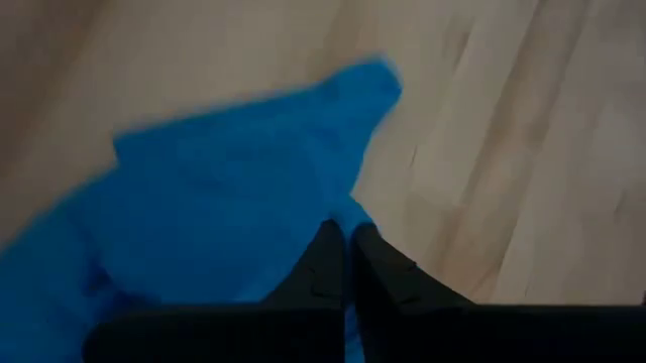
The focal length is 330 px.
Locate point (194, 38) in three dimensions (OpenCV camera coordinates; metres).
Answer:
(-0.076, -0.085, 0.189)

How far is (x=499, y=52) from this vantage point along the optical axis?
0.816 feet

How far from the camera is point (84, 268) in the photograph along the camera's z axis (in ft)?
0.521

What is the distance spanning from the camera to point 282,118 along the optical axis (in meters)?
0.191

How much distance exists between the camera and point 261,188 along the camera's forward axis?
187mm

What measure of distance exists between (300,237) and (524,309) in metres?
0.158

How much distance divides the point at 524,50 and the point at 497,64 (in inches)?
1.20

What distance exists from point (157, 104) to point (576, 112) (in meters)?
0.314

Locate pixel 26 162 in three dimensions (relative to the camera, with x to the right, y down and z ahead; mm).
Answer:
(-151, -11, 163)

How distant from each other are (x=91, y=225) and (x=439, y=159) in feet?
0.695

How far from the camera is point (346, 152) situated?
0.667ft

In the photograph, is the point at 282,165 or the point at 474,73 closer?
the point at 282,165

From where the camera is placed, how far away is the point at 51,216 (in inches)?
6.30

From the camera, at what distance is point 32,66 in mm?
166

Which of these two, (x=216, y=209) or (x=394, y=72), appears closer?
(x=216, y=209)

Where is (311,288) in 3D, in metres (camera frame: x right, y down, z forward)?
(-0.003, 0.020, 0.064)

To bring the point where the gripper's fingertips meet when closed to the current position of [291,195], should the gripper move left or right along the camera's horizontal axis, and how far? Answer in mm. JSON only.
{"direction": "left", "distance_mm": 30}

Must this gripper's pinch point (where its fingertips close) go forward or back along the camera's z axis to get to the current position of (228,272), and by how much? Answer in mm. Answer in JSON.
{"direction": "forward", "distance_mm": 67}

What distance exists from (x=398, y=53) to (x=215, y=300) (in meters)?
0.194

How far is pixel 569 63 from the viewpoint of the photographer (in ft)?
0.880

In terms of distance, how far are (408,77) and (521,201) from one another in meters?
0.128

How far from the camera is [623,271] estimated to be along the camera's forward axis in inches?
10.76

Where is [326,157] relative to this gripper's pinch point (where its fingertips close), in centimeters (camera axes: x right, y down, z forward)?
(-1.0, -3.5, 8.9)

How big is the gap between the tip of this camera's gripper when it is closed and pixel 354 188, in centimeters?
10.2

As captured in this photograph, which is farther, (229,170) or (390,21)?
(390,21)
